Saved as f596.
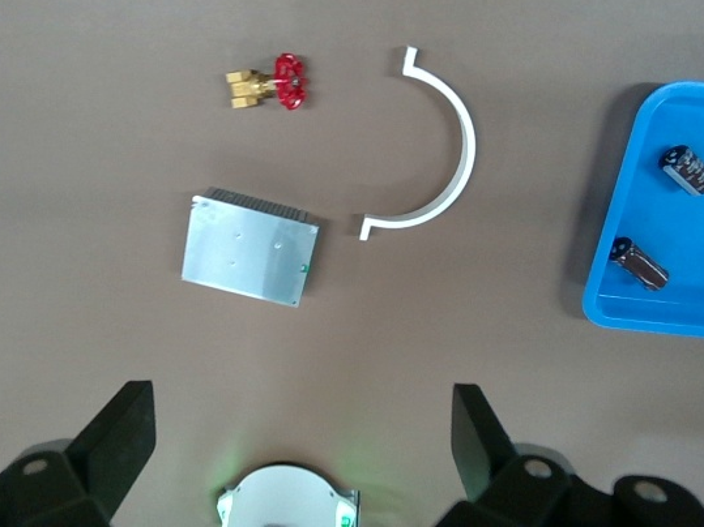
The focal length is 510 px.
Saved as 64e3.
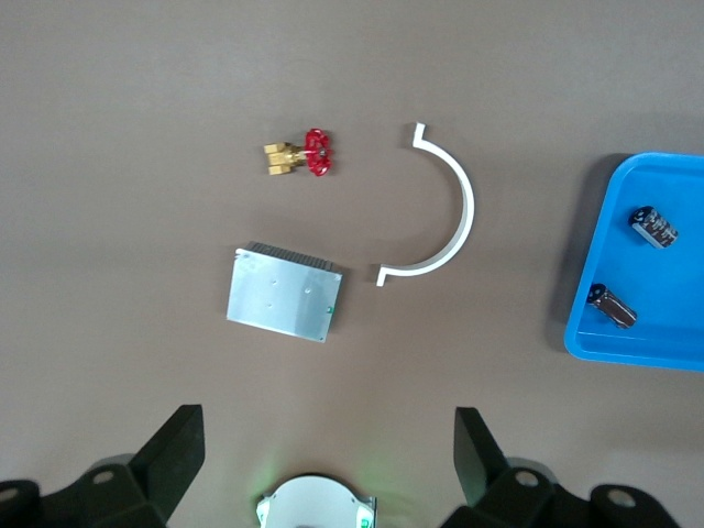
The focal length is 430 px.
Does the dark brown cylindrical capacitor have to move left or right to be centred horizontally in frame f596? left
